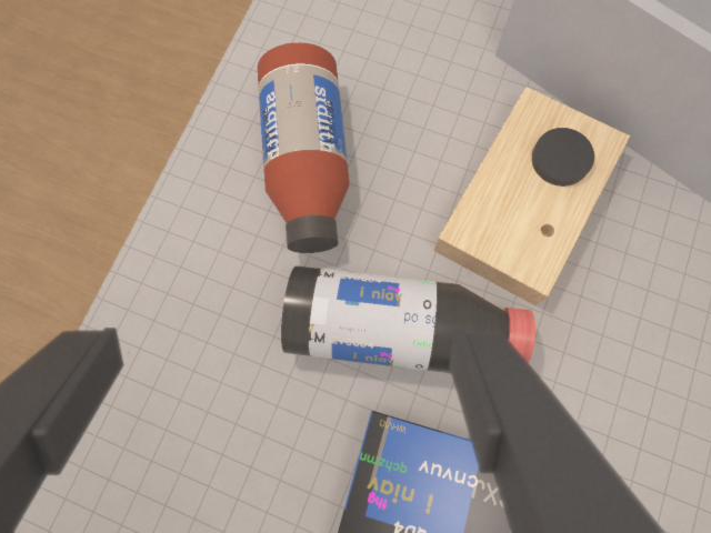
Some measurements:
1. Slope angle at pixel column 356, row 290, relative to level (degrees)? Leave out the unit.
25
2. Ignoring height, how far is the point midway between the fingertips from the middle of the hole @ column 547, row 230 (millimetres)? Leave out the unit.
148
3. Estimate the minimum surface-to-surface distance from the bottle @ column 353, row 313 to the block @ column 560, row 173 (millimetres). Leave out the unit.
12
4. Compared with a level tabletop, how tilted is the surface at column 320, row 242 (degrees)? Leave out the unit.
89
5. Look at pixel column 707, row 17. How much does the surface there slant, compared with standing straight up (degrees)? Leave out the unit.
90
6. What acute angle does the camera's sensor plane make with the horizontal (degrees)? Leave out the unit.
15
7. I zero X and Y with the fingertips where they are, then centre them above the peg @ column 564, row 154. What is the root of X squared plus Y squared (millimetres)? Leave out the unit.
186
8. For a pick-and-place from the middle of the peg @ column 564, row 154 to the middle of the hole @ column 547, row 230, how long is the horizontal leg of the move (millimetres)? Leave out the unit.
46
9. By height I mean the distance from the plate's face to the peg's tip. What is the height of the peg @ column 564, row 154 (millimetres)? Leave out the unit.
7
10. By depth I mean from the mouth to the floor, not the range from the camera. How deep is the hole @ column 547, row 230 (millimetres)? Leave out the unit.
12
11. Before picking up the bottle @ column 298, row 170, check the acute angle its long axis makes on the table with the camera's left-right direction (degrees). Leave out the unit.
84
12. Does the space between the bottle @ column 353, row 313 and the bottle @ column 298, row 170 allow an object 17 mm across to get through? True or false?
False
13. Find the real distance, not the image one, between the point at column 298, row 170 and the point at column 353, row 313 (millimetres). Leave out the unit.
86
